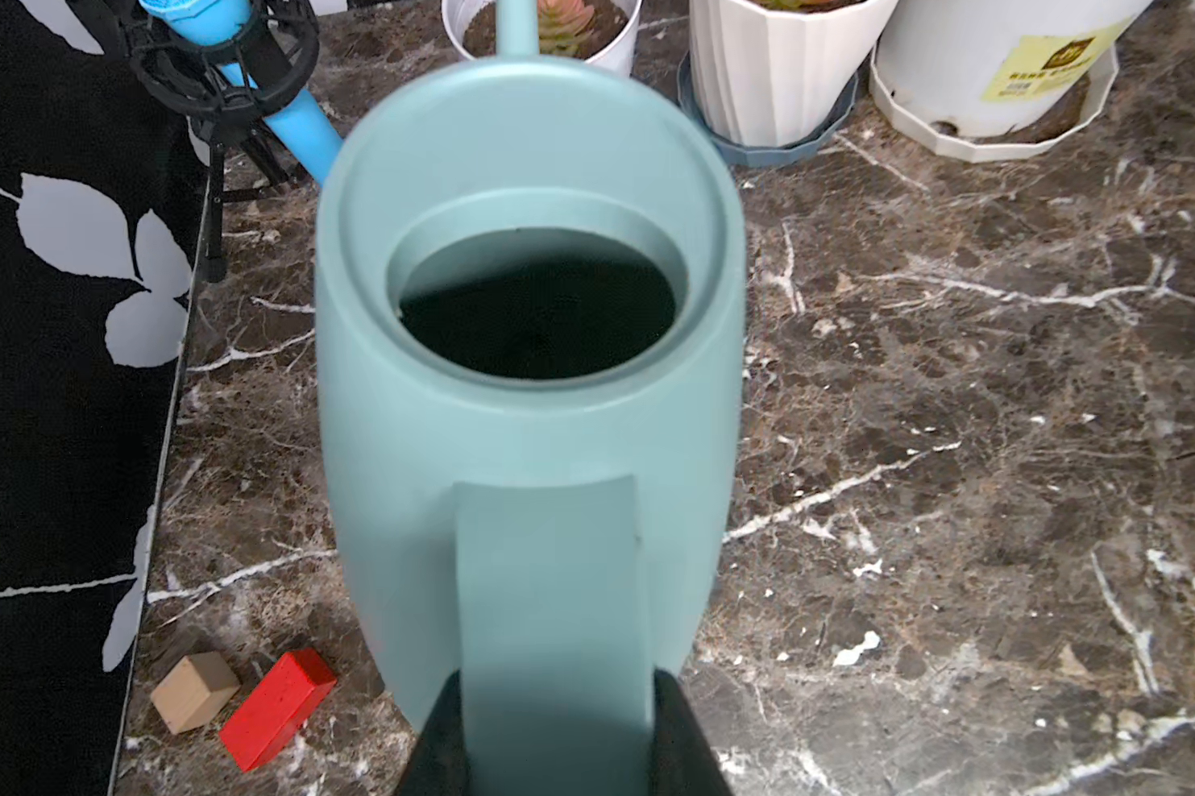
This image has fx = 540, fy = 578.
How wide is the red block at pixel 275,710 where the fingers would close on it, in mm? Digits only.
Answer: 35
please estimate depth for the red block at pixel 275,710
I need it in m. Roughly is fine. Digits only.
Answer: 0.32
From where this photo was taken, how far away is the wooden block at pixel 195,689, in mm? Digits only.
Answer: 324
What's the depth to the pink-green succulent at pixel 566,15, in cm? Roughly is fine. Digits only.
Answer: 36
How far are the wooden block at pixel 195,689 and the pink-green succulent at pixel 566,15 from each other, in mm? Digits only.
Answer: 458
